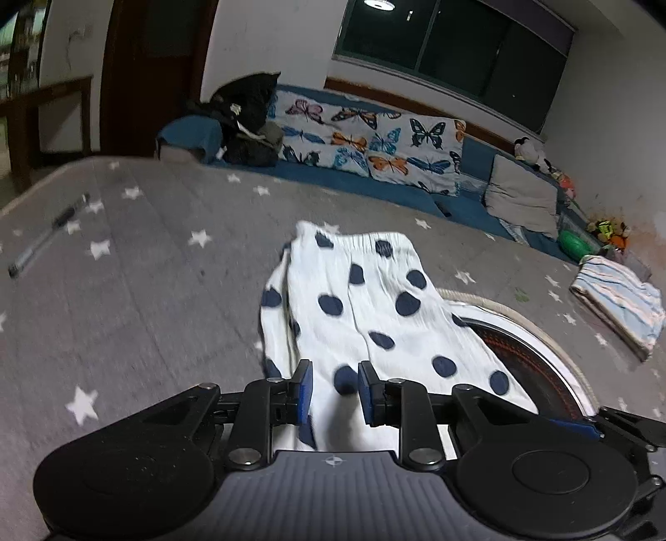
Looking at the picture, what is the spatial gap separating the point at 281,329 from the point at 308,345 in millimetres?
31

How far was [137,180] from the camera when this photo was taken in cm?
32.7

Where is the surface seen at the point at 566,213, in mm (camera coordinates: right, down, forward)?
(1681, -572, 1750)

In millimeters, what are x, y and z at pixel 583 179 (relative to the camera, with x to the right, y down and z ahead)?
(1947, -885, 1735)

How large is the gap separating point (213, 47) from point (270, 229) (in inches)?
74.32

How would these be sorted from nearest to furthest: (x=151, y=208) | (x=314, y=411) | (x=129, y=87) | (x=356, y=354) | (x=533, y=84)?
(x=314, y=411)
(x=356, y=354)
(x=151, y=208)
(x=129, y=87)
(x=533, y=84)

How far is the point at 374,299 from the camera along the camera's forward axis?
237 millimetres

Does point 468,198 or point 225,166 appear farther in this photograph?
point 468,198

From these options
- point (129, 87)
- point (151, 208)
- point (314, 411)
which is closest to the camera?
point (314, 411)

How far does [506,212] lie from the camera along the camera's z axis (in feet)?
5.53

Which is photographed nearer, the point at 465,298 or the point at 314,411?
the point at 314,411

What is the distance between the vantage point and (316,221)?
336mm

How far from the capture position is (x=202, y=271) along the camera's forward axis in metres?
0.23

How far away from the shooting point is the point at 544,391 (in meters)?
0.22

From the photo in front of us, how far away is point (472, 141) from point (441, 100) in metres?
0.69

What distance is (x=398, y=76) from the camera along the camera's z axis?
1.92 metres

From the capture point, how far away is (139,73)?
141.3 cm

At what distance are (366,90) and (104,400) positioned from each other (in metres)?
2.32

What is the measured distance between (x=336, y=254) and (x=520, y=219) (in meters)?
1.89

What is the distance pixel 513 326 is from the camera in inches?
11.25

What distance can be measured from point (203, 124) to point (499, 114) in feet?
7.86

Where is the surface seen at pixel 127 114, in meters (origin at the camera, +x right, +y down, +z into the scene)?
(-1.493, -1.273, 1.576)
